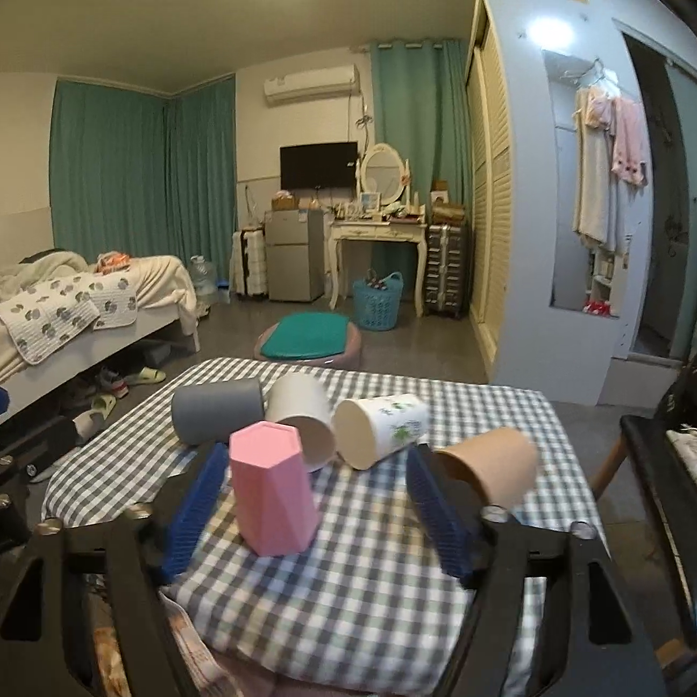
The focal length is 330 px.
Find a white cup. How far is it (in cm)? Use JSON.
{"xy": [372, 428], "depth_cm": 29.0}
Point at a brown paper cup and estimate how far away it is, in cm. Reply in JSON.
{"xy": [498, 462], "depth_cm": 20.3}
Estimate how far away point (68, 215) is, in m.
2.12
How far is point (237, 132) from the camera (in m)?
2.74
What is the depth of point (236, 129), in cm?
273.3
